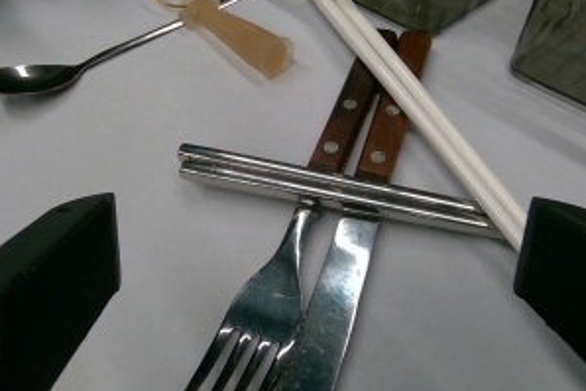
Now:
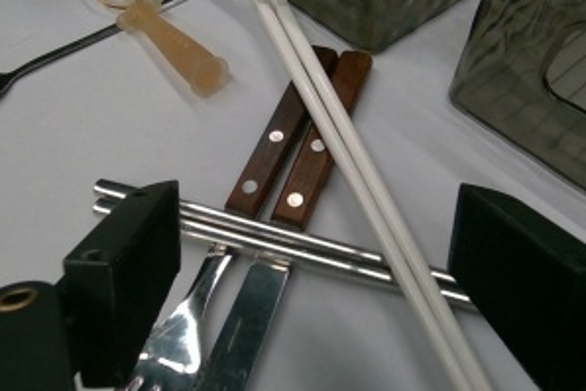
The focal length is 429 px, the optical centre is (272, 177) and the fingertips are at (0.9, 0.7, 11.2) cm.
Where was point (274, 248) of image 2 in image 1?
[362, 201]
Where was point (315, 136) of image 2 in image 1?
[389, 103]
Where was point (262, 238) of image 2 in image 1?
[348, 192]
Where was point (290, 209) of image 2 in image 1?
[373, 165]
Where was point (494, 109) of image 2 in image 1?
[560, 74]
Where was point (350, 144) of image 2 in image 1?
[424, 108]
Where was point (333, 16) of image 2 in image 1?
[386, 5]
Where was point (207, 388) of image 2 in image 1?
[310, 333]
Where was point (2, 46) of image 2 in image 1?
[68, 43]
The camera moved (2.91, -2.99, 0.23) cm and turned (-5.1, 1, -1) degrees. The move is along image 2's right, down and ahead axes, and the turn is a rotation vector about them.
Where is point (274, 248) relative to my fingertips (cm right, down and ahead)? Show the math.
In image 1: (362, 201)
Lens distortion: small
With the camera's turn undone = (362, 201) rotated by (5.1, -1, 1) degrees = (354, 164)
Disparity in y = 164 - 248 = -84 px
Pixels from centre = 164 - 177 = -13 px
Depth = (focal length * move down - pixels from centre * move ahead) / disparity = (429 * (-2.99) - (-13) * 0.23) / (-84) = (-1282.71 - (-2.99)) / (-84) = -1279.72 / (-84) = 15.2 cm
Right of the camera = (x - centre x) * depth / focal length = (274 - 272) * 15.2 / 429 = 0.1 cm
Down from the camera = (y - centre y) * depth / focal length = (248 - 177) * 15.2 / 429 = 2.5 cm
From the fingertips = (right, down, depth) - fingertips = (0.1, 2.5, 15.2) - (0.9, 0.7, 11.2) = (-0.8, 1.8, 4.0) cm
Between the fingers? no
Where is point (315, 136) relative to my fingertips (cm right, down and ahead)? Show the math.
In image 1: (389, 103)
Lens distortion: small
With the camera's turn undone = (389, 103) rotated by (5.1, -1, 1) degrees = (385, 65)
Disparity in y = 65 - 136 = -71 px
Pixels from centre = 65 - 177 = -112 px
Depth = (focal length * move down - pixels from centre * move ahead) / disparity = (429 * (-2.99) - (-112) * 0.23) / (-71) = (-1282.71 - (-25.76)) / (-71) = -1256.95 / (-71) = 17.7 cm
Right of the camera = (x - centre x) * depth / focal length = (315 - 272) * 17.7 / 429 = 1.8 cm
Down from the camera = (y - centre y) * depth / focal length = (136 - 177) * 17.7 / 429 = -1.7 cm
From the fingertips = (right, down, depth) - fingertips = (1.8, -1.7, 17.7) - (0.9, 0.7, 11.2) = (0.9, -2.4, 6.5) cm
Between the fingers? no
